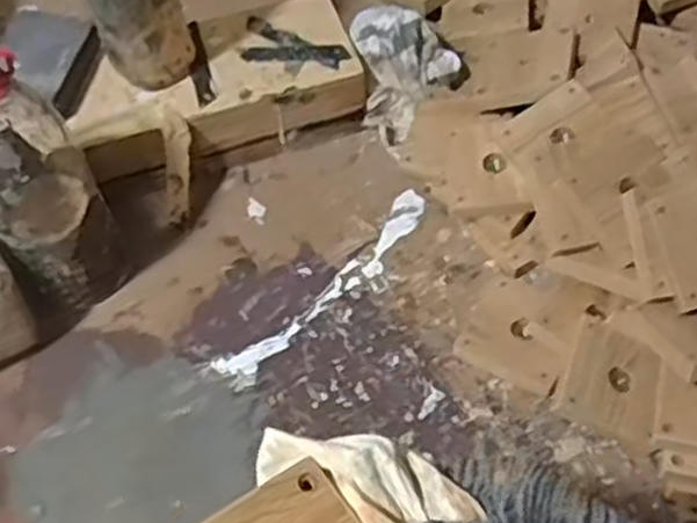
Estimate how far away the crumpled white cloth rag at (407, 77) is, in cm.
79.0
